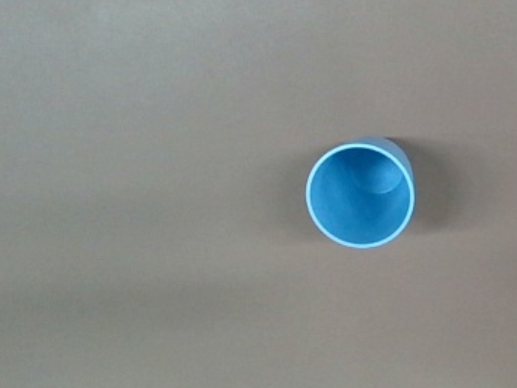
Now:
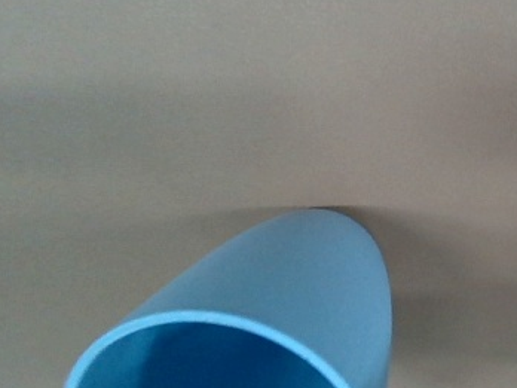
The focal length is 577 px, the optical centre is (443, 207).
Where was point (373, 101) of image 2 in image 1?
[398, 88]
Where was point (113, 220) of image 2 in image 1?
[281, 152]
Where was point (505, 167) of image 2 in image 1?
[457, 113]
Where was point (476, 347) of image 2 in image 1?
[451, 202]
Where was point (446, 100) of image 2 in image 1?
[429, 86]
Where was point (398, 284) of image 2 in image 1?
[413, 173]
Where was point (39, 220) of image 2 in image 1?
[246, 154]
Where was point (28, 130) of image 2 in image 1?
[245, 111]
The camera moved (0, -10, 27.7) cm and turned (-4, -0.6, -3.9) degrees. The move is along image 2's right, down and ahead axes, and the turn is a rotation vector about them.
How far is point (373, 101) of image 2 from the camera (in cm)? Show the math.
In image 1: (398, 88)
Lens distortion: small
Without the rotation = (398, 88) rotated by (4, 0.6, 3.9) degrees = (413, 43)
Shift in y = 43 - 101 = -58 px
Pixels from centre = 43 - 207 = -164 px
Depth = (focal length * move down - pixels from centre * move ahead) / shift = (577 * (-10) - (-164) * 27.7) / (-58) = (-5770 - (-4542.8)) / (-58) = -1227.2 / (-58) = 21.2 cm
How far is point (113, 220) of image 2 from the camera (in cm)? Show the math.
In image 1: (281, 152)
Lens distortion: small
Without the rotation = (281, 152) rotated by (4, 0.6, 3.9) degrees = (291, 100)
Shift in x = 291 - 113 = 178 px
Pixels from centre = 291 - 443 = -152 px
Depth = (focal length * move right - pixels from centre * move ahead) / shift = (577 * 0 - (-152) * 27.7) / 178 = (0 - (-4210.4)) / 178 = 4210.4 / 178 = 23.7 cm
